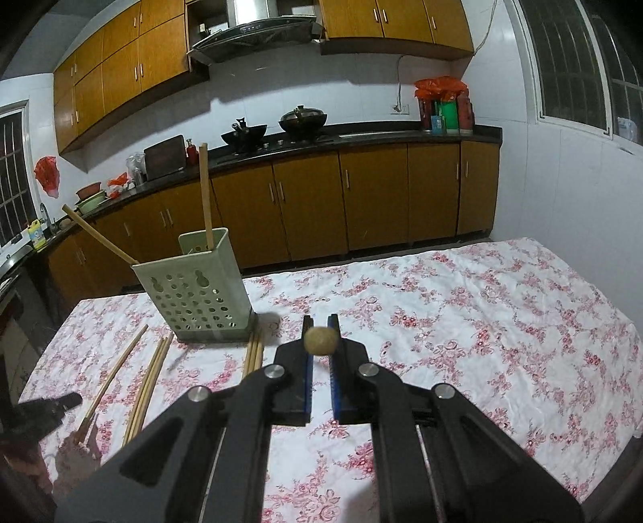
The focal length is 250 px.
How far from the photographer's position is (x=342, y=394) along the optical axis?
66 mm

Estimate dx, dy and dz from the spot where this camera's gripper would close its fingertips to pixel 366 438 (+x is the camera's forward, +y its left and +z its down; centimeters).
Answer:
(5.7, -4.3, 12.8)

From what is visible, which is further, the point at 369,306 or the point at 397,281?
the point at 397,281

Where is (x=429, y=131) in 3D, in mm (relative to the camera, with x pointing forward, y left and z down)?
(1549, -831, -992)

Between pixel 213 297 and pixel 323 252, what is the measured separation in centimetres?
135.0

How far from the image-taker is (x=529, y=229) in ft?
3.82

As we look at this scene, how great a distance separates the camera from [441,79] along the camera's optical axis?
4.540ft

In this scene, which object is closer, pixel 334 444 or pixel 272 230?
pixel 334 444

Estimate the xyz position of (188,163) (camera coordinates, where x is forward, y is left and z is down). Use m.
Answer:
(1.696, 1.075, -0.802)

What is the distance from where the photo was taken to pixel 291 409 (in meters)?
0.06

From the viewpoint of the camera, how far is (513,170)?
1.20m

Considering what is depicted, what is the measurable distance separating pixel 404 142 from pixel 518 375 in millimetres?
1393

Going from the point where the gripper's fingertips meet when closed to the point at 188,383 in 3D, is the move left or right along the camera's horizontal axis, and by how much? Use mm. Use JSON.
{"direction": "left", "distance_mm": 169}

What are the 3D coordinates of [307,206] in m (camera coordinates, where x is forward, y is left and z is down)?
(1.445, 0.074, -0.334)

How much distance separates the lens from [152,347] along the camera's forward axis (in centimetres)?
31.3

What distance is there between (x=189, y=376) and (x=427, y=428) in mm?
310

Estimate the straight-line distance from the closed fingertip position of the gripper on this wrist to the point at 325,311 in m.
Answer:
0.23

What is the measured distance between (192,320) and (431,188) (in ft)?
5.03

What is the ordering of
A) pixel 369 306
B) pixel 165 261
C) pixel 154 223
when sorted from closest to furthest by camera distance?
pixel 165 261
pixel 369 306
pixel 154 223

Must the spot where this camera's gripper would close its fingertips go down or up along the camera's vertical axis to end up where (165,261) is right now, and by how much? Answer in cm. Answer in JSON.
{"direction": "up", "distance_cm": 3.7}

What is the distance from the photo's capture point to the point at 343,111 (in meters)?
1.65

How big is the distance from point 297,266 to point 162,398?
1.45m

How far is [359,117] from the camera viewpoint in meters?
1.68

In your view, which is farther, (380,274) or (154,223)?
(154,223)

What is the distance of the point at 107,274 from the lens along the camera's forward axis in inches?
56.79

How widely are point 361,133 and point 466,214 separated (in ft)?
3.30

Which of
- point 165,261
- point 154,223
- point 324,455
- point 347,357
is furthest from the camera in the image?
point 154,223
